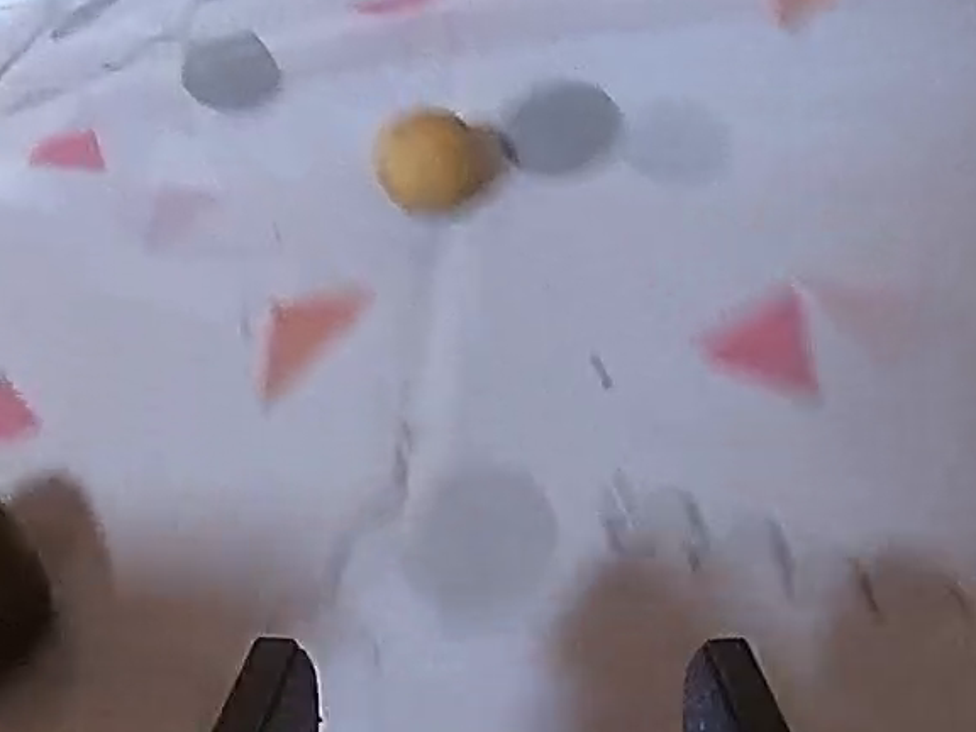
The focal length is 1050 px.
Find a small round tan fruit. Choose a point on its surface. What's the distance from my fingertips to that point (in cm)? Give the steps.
Where the fingertips would meet: pixel (506, 672), depth ≈ 12.9 cm
Small round tan fruit: pixel (431, 161), depth ≈ 24.5 cm
Forward = object depth - fingertip depth = 24.5 - 12.9 = 11.6 cm
Right of the fingertips ≈ -1.7 cm
Down from the fingertips ≈ -9.0 cm
Distance = √(forward² + right² + down²) = √(11.6² + (-1.7)² + (-9.0)²) = 14.8 cm
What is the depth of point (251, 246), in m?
0.260
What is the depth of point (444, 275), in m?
0.241
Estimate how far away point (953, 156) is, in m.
0.230
